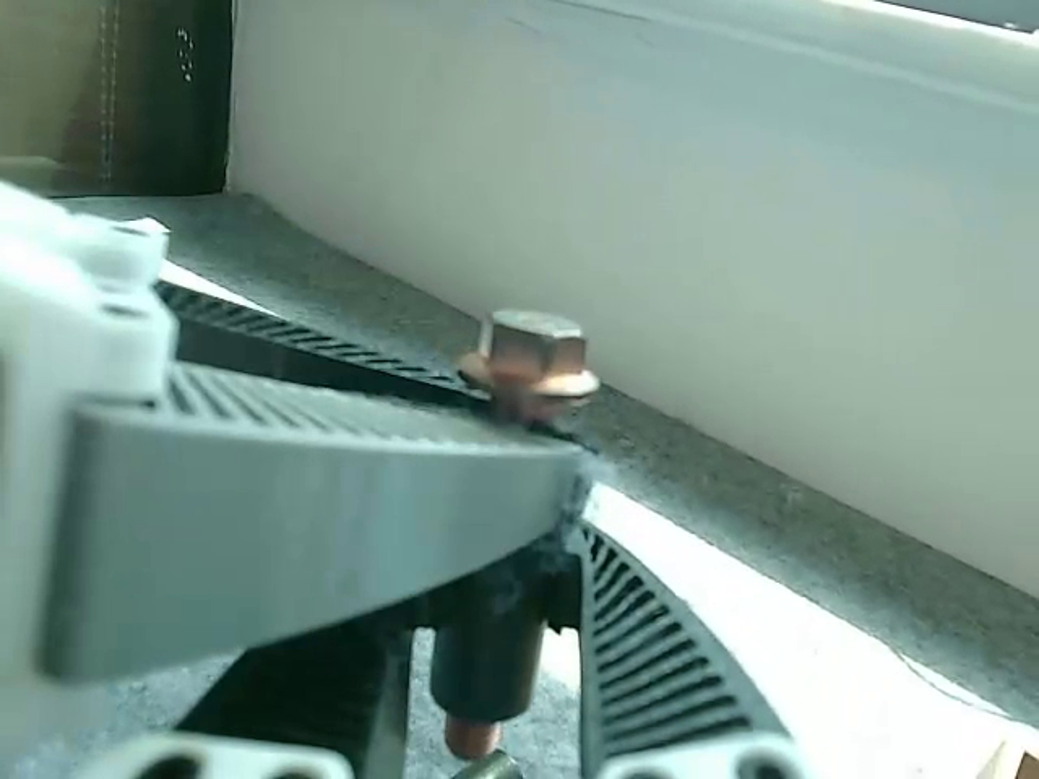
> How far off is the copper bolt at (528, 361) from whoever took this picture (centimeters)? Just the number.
10.3
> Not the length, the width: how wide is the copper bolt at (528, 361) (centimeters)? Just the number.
1.8
